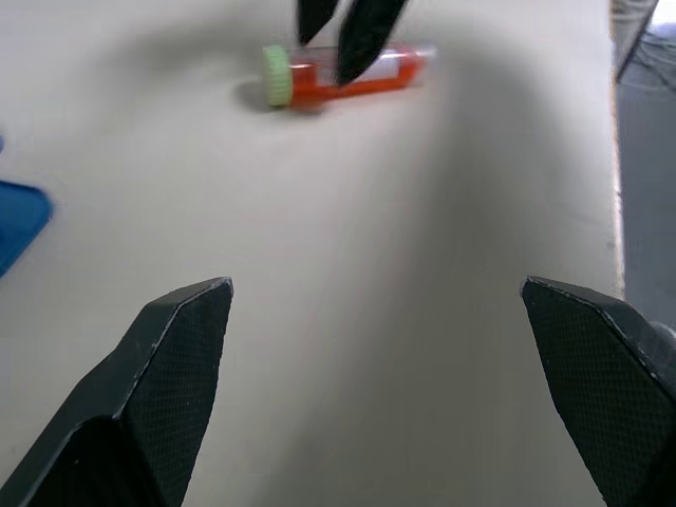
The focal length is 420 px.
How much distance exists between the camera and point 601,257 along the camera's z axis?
198 millimetres

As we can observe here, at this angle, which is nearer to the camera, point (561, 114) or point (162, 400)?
point (162, 400)

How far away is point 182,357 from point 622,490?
7.3cm

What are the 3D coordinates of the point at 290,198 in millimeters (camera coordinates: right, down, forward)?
(-23, -28, 206)

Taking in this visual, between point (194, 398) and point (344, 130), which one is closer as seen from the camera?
point (194, 398)

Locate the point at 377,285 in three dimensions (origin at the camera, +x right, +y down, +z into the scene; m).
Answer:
(0.016, 0.013, 0.175)

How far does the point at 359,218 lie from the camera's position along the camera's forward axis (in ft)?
0.657

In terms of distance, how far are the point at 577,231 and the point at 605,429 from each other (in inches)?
6.40

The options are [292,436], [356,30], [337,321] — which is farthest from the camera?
[356,30]

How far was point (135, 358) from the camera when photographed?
6.1 cm

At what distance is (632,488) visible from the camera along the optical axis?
0.062 meters

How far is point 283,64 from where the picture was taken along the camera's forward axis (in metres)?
0.242

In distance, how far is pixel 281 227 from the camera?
19.3 centimetres

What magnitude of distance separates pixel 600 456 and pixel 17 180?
0.830 ft

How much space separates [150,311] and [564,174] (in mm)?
232

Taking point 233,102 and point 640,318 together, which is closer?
point 640,318

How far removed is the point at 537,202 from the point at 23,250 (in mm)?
244

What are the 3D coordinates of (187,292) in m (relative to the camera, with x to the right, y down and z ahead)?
(-0.030, 0.007, 0.082)

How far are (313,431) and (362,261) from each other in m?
0.078

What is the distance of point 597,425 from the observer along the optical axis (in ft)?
0.230

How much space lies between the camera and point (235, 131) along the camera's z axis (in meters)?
0.234

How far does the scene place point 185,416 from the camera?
71 mm

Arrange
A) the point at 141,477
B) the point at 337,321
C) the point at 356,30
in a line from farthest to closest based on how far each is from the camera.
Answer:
the point at 356,30
the point at 337,321
the point at 141,477
